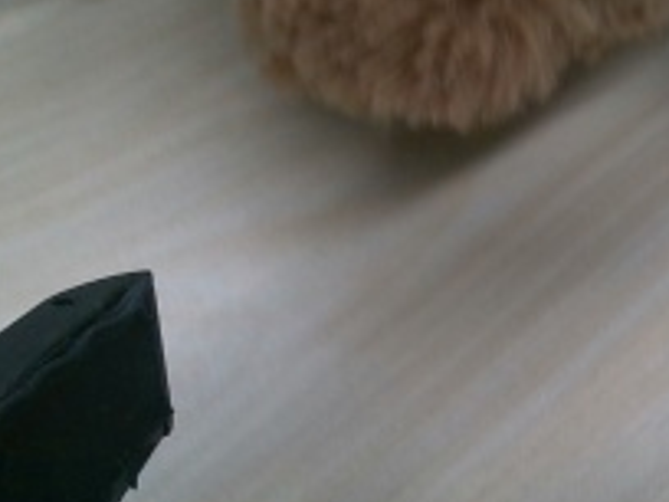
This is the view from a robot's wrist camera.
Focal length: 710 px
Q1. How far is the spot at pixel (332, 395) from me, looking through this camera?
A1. About 139 millimeters.

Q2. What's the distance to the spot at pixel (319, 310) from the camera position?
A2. About 148 millimeters.

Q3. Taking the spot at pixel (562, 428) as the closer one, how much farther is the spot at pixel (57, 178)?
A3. About 34 millimeters.

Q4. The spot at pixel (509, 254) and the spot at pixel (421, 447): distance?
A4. About 47 millimeters.

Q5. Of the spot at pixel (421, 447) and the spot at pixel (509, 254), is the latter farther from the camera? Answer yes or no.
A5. Yes.

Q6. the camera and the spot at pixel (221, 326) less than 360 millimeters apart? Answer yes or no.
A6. Yes.

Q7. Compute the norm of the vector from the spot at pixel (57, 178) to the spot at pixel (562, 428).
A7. About 120 millimeters.

